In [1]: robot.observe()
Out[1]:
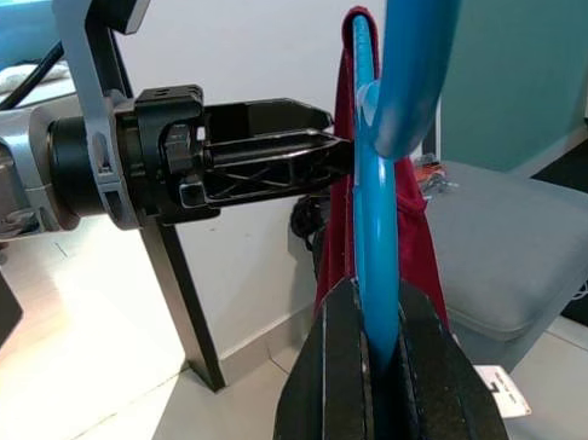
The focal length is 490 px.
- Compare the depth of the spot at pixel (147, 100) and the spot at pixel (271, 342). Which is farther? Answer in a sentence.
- My answer is the spot at pixel (271, 342).
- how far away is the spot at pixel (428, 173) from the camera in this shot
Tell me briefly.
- Roughly 120.8 cm.
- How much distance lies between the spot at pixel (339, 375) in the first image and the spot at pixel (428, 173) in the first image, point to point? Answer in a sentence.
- My estimate is 119.6 cm.
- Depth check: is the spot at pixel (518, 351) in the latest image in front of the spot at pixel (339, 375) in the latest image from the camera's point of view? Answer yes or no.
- no
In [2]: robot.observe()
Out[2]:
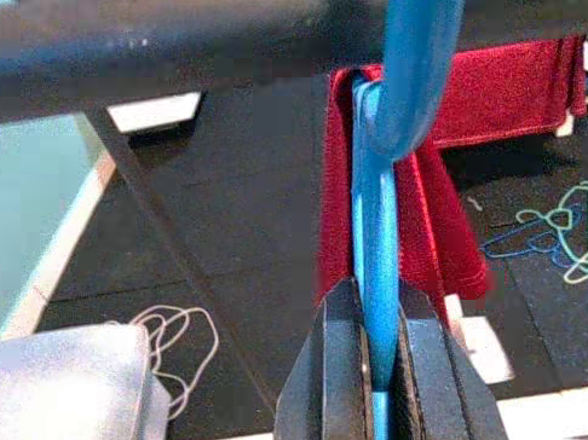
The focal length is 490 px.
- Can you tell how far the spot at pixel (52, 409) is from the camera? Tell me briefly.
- About 70.9 cm.
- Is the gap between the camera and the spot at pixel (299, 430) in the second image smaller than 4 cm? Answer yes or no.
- no
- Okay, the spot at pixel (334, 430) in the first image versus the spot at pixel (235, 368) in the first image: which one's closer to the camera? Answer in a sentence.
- That's the spot at pixel (334, 430) in the first image.
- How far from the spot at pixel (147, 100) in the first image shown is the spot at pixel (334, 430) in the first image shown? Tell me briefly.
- Just about 19.0 cm.
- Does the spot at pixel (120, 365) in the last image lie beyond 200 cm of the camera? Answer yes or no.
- no
